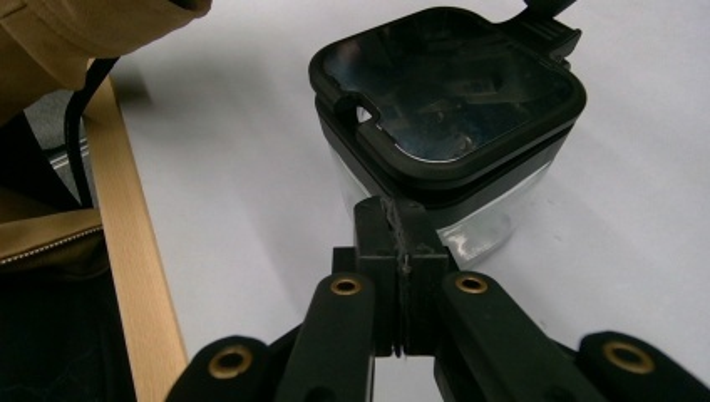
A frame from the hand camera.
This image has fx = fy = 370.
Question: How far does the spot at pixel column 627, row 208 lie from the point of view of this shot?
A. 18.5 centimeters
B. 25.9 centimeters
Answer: A.

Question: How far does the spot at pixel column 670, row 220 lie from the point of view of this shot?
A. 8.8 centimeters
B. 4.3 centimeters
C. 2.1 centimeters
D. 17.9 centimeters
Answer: D.

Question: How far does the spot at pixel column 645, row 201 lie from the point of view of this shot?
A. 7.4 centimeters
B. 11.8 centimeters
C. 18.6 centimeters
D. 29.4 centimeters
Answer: C.

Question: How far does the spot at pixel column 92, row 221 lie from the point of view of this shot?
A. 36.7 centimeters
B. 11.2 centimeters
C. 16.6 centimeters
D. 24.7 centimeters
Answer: D.

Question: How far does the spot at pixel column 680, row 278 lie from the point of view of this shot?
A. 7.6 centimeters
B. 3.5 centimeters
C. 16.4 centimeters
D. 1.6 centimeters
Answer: C.

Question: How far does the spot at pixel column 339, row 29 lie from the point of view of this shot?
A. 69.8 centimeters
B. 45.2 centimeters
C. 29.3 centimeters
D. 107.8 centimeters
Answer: C.

